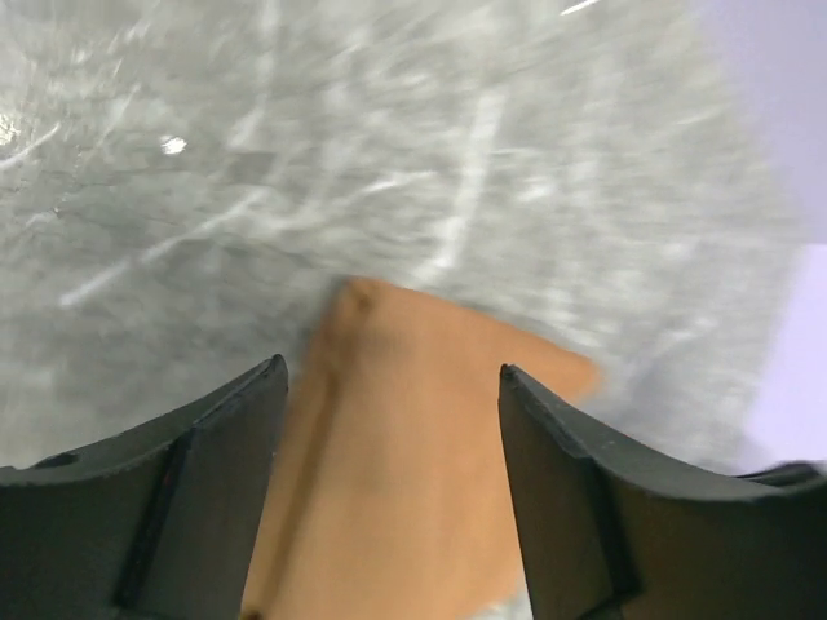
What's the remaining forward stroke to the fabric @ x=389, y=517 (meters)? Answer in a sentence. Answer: The approach depth from the fingertips to the fabric is about 0.008m.
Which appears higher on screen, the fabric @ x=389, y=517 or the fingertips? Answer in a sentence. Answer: In the picture, the fingertips appear higher than the fabric @ x=389, y=517.
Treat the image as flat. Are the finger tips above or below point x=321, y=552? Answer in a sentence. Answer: The finger tips appear above point x=321, y=552 in the image.
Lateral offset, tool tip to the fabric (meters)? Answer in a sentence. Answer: The TCP must translate sideways to align with the fabric, by 0.006m to the left.
